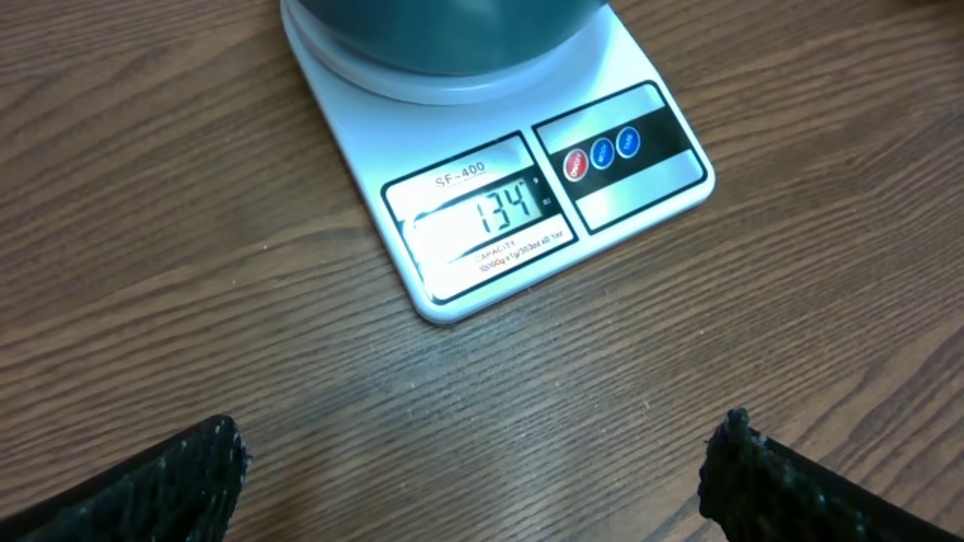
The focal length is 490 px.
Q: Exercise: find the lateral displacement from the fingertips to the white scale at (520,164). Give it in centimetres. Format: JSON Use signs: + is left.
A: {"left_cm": -1.6}
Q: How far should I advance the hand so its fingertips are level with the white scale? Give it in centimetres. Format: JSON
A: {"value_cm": 14.2}
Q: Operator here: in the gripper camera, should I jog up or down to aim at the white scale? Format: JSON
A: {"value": "up"}
